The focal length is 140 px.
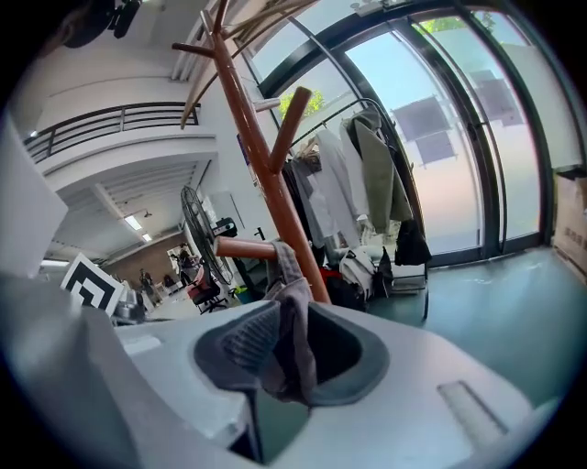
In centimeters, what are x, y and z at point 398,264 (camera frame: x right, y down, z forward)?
(74.8, 21.4, 85.9)

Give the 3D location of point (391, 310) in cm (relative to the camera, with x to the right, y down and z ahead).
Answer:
(71.3, 56.0, 83.6)

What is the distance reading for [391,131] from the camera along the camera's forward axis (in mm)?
629

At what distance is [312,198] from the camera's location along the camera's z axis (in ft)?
3.187

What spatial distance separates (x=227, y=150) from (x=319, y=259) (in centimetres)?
190.2

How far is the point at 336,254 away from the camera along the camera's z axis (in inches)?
64.15

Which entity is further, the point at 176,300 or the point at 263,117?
the point at 176,300

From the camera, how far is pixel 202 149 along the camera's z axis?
163.7 cm

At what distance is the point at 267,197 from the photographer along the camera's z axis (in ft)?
0.524

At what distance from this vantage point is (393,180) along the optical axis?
1.853 ft

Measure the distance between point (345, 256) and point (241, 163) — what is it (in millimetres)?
1610

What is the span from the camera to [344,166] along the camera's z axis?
74.7cm

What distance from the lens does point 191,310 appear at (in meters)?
2.495

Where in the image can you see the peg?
(242,248)

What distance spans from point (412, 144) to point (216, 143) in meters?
2.469

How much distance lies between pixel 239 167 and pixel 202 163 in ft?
4.016

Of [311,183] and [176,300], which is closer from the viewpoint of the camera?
[311,183]

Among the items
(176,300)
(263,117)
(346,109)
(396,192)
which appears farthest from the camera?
(176,300)
